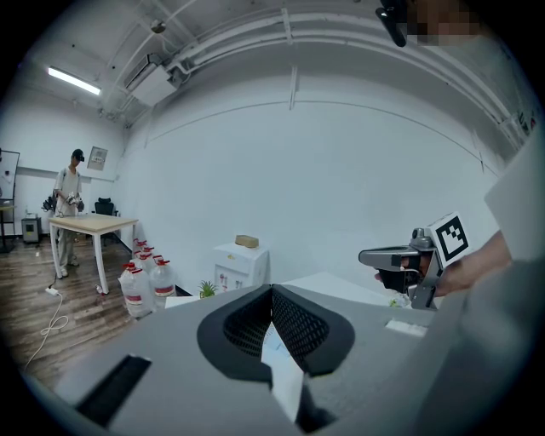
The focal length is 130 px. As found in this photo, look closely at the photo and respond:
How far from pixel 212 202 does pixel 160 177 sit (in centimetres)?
108.9

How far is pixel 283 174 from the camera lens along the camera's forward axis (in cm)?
96.6

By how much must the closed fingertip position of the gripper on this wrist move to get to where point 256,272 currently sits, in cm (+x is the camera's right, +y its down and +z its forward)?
(-10.6, 27.7, 65.3)

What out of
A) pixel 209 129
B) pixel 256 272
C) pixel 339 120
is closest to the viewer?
pixel 256 272

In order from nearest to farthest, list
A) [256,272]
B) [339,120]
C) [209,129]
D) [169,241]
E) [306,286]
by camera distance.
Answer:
[306,286], [256,272], [339,120], [209,129], [169,241]

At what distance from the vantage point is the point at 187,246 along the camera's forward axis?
1.218 meters

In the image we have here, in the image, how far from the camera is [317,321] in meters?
0.059

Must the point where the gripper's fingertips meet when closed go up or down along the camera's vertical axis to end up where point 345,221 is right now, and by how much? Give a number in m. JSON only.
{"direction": "up", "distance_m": 0.039}

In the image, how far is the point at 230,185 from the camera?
1.086 meters

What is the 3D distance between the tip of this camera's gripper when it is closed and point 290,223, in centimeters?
84.9

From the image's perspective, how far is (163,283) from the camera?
0.983 m

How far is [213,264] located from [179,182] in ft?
3.675

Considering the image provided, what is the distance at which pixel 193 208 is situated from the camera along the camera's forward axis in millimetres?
1198

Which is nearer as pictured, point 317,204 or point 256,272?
point 256,272

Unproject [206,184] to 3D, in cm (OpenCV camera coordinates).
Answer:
(-64.8, -34.9, 115.9)

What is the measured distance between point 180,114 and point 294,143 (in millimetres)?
1864

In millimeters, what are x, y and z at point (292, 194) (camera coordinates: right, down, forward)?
(149, -190, 948)

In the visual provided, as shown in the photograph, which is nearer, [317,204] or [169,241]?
[317,204]

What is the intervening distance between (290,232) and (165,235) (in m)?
1.517

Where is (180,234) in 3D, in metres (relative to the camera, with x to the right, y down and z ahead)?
(-1.013, 0.163, 1.247)

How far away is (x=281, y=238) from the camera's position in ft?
3.167

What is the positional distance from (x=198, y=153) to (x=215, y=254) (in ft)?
3.698

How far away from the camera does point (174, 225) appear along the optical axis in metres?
1.281

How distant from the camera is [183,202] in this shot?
4.078 ft

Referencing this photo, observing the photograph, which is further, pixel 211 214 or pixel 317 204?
pixel 211 214

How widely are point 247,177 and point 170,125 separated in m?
1.780

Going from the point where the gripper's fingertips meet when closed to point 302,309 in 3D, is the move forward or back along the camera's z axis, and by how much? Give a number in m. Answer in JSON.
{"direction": "back", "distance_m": 0.042}
